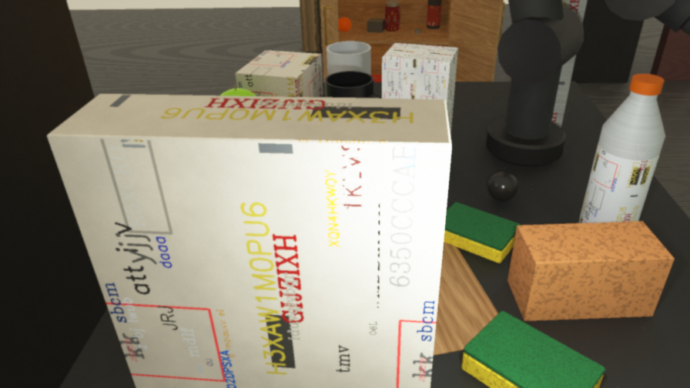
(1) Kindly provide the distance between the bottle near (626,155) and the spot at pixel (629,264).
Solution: 13 centimeters
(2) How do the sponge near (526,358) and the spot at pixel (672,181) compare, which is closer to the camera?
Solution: the sponge near (526,358)
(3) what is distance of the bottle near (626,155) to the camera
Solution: 59 centimeters
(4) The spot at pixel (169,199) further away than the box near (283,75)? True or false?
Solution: false
